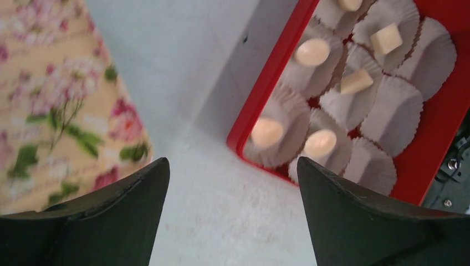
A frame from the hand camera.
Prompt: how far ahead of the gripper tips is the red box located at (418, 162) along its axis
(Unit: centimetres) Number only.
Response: 6.1

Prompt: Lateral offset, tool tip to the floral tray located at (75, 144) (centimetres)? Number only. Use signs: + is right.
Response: -15.3

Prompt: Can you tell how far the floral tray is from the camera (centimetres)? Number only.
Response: 22.8

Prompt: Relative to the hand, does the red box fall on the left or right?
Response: right

